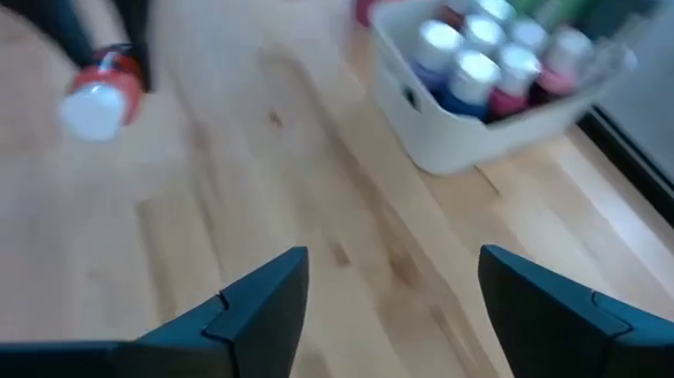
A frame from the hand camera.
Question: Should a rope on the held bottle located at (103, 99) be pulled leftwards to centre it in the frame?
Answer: no

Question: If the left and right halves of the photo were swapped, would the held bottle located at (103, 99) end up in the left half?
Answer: no

